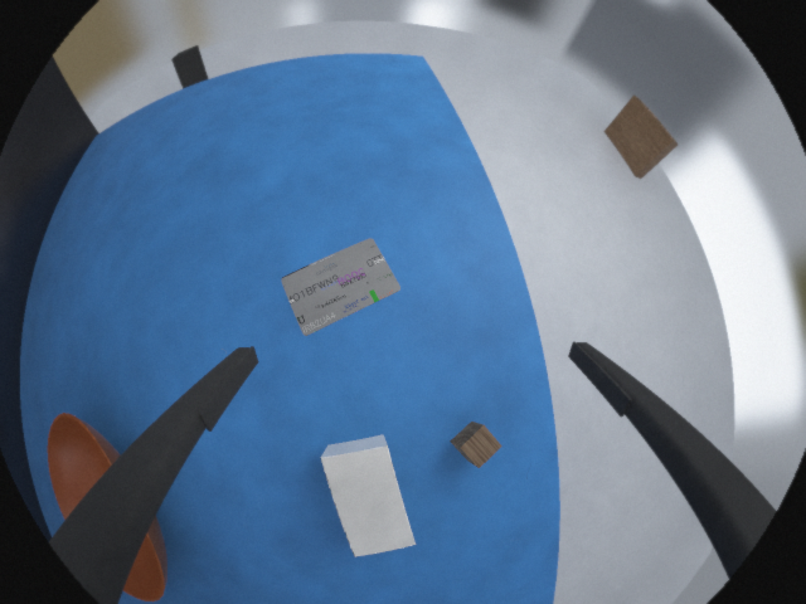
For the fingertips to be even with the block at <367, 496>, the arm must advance 1.1 centimetres.
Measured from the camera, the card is 20.8 centimetres away.
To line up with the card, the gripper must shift left.
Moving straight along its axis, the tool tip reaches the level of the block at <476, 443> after 4.6 centimetres.
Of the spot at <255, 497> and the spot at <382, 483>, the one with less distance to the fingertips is the spot at <382, 483>.
